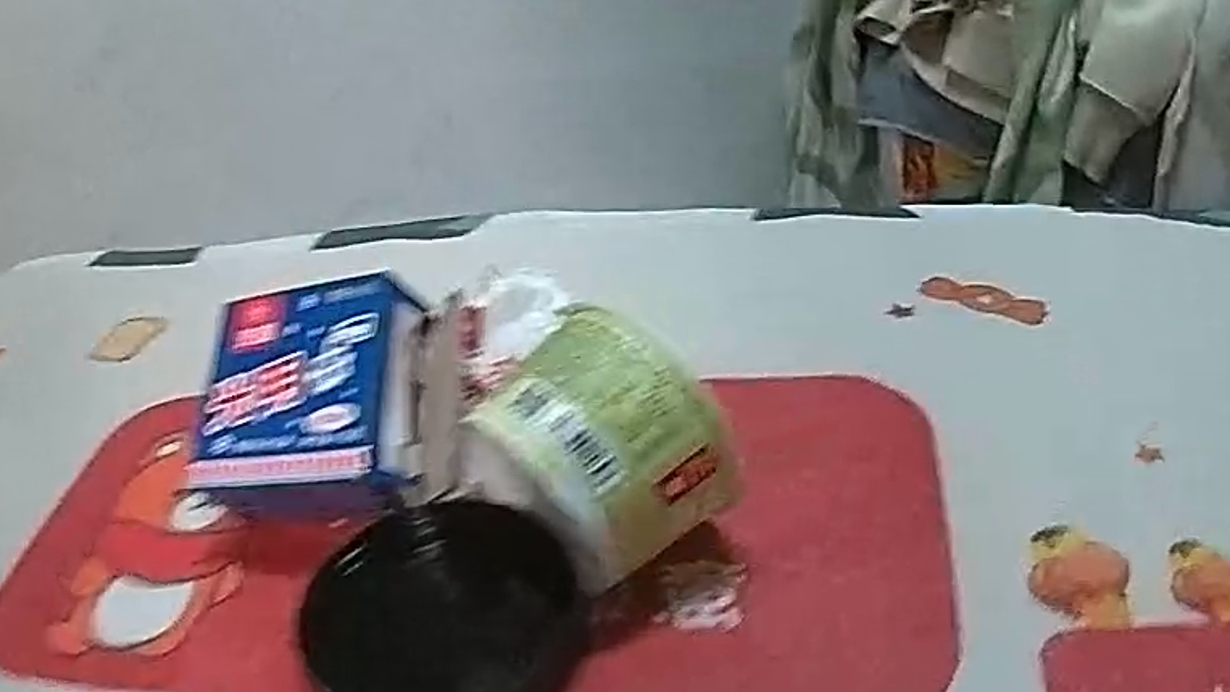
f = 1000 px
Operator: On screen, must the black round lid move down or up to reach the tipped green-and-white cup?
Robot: up
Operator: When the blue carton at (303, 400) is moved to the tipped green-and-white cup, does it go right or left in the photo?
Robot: right
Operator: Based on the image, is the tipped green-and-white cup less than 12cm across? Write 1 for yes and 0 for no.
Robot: 1
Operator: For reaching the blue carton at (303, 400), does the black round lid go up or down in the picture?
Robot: up
